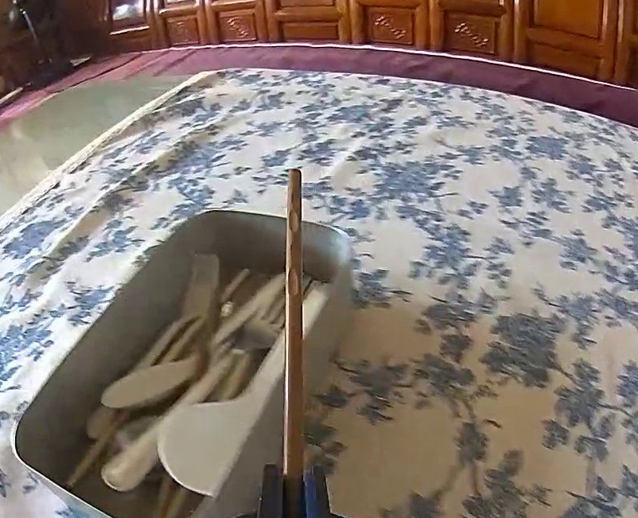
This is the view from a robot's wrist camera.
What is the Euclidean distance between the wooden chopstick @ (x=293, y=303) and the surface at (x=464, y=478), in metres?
I'd say 0.143 metres.
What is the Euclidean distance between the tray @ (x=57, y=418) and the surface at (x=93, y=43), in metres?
I'd say 1.884 metres.
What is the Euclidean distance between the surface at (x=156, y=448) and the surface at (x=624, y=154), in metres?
I'd say 0.565 metres.
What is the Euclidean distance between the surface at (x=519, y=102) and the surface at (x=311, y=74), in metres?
I'd say 0.309 metres.
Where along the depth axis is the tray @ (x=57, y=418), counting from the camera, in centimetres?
23.2 centimetres or so.
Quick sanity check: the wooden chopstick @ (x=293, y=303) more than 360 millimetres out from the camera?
No
